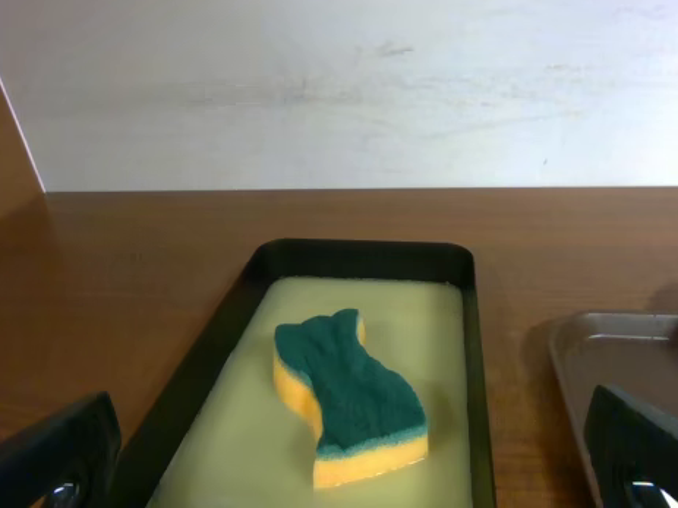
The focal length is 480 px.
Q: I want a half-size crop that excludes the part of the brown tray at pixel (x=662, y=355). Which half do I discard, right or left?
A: right
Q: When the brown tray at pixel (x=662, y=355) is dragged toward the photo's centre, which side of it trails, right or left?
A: right
